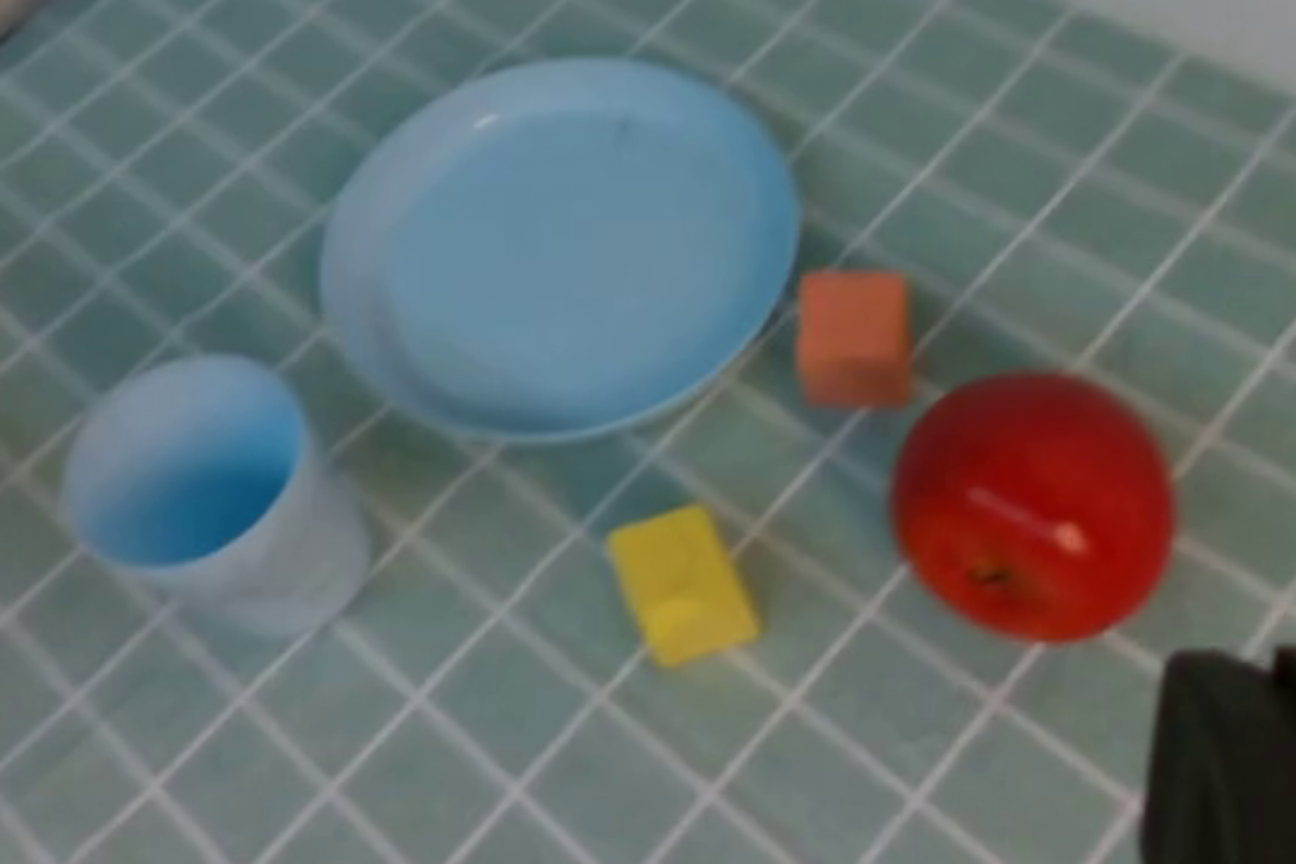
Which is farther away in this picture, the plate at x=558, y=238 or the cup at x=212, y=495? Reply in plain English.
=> Given the plate at x=558, y=238 and the cup at x=212, y=495, the farther one from the lens is the plate.
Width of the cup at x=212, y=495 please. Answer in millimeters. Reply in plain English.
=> The span of the cup at x=212, y=495 from edge to edge is 101 mm.
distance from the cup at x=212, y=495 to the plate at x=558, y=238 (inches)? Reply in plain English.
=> The segment joining the cup at x=212, y=495 and the plate at x=558, y=238 has a length of 6.4 in.
